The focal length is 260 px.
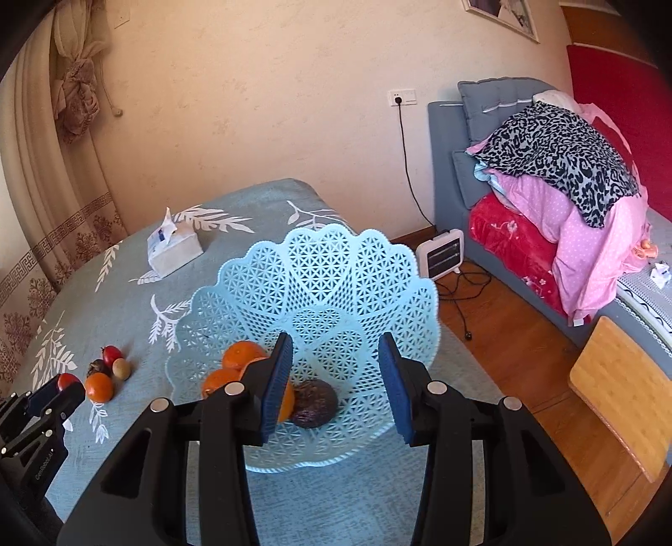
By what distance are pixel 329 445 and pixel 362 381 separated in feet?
0.21

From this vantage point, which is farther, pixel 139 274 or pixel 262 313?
pixel 139 274

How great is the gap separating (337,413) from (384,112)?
1375mm

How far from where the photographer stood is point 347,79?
0.99 m

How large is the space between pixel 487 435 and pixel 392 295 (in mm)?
152

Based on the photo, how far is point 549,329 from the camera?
887 millimetres

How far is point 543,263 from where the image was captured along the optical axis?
832 mm

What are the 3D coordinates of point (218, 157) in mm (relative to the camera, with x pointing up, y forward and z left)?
(532, 997, 518)

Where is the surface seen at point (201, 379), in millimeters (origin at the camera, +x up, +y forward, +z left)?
(-84, 179, 107)

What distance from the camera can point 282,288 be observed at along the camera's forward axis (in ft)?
0.87

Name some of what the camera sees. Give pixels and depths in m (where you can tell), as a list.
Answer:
- basket (336, 273): 0.254 m
- red fruit (67, 380)
- small heater (441, 252): 1.206 m
- wooden board (622, 391)
- dark purple fruit (314, 403): 0.152 m

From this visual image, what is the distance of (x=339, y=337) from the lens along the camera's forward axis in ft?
0.71

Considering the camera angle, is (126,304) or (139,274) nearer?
(126,304)

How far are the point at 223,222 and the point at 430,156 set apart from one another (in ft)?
4.31

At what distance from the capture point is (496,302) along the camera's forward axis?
1.10 m

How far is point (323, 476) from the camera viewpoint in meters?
0.13

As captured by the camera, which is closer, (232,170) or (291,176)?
(232,170)

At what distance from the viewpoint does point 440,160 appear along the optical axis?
1286 millimetres
